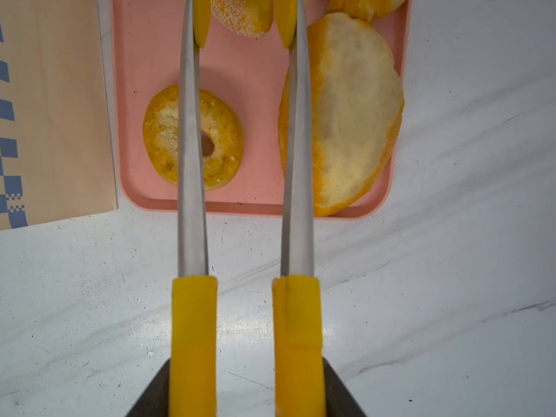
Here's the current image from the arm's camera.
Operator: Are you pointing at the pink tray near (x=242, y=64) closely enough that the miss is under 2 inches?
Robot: No
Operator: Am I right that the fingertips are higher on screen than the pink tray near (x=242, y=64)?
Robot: No
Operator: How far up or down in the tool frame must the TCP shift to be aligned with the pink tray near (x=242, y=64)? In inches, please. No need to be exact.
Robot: up: 4
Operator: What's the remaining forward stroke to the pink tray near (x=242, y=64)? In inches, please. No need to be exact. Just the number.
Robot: 9
